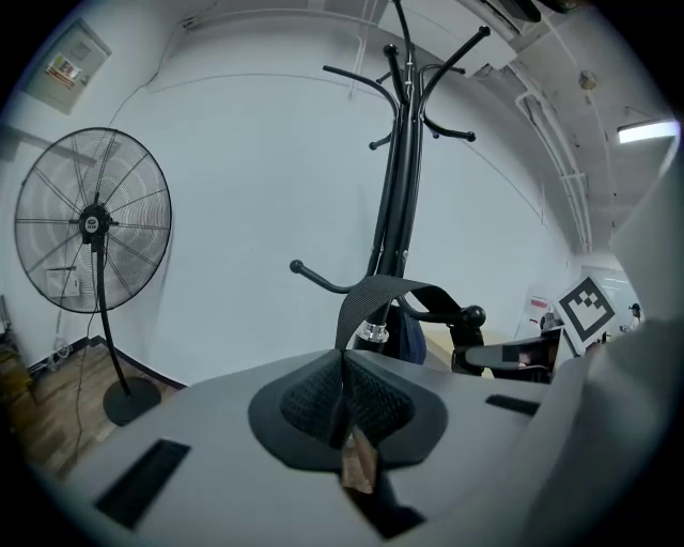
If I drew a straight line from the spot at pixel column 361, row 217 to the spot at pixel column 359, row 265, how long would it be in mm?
That's roughly 252 millimetres.

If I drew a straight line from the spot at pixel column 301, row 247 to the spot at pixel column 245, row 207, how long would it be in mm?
That's roughly 346 millimetres.

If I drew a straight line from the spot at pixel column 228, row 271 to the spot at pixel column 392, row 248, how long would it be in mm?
That's roughly 801 millimetres.

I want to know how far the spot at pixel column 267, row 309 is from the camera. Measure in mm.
About 766 millimetres.

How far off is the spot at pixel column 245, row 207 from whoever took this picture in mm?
Roughly 691 millimetres from the viewpoint.

